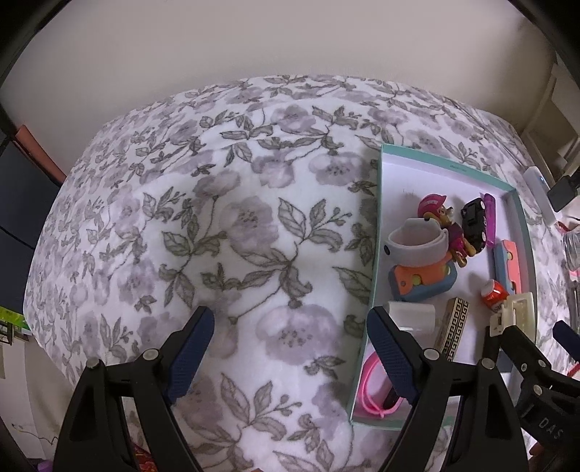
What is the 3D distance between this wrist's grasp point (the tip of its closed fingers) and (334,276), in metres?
0.090

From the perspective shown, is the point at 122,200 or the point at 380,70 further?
the point at 380,70

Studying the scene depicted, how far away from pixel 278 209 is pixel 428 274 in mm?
168

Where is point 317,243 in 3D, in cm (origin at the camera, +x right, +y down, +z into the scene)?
(2.8, -0.6, 22.3)

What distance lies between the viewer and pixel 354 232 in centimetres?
22.3

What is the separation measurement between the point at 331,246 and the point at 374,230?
50mm

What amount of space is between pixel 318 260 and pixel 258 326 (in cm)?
8.5

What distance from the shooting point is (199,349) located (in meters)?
0.090

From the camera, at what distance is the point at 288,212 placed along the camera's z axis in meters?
0.241

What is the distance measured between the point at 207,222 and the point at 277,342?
157 millimetres

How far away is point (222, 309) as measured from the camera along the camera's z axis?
0.684 ft

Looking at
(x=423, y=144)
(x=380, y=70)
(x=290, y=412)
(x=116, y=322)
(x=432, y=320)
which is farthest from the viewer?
(x=380, y=70)

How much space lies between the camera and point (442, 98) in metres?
0.309

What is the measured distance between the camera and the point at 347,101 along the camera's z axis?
1.014 feet

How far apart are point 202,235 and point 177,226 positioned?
0.144ft

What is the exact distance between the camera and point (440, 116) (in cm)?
28.4

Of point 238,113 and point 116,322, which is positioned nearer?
point 116,322

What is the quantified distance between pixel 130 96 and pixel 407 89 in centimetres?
74.0

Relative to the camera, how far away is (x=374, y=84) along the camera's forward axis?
0.332m

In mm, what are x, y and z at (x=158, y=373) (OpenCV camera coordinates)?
(-48, 45, 62)

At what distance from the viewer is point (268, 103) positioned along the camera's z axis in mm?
335

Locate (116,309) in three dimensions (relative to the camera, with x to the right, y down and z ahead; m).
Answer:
(-0.226, 0.079, 0.220)

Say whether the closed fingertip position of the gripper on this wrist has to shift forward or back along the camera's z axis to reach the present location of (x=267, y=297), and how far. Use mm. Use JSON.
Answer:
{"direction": "forward", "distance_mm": 78}

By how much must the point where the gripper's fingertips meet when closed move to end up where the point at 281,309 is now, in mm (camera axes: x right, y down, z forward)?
(-7, 21, 72)

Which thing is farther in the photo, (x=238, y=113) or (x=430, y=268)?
(x=238, y=113)

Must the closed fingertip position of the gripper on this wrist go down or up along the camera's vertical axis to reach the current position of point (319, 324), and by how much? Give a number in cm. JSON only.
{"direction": "down", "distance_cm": 3.3}

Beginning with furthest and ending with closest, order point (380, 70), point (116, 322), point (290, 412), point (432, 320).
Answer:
point (380, 70) > point (116, 322) > point (290, 412) > point (432, 320)
